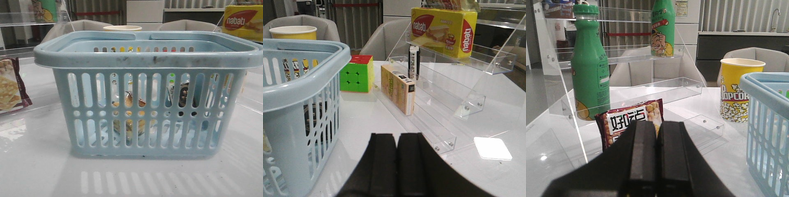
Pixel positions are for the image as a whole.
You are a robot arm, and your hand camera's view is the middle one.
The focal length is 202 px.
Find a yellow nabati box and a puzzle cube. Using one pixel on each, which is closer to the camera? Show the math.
Yellow nabati box: pixel (443, 29), depth ≈ 45.5 cm
Puzzle cube: pixel (356, 74), depth ≈ 58.5 cm
Compare the depths: 45.5 < 58.5
Closer to the camera: yellow nabati box
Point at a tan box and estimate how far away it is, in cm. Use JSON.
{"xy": [398, 88], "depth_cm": 51.2}
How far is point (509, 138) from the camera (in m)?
0.43
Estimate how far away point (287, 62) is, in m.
0.38
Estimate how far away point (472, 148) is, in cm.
39.9
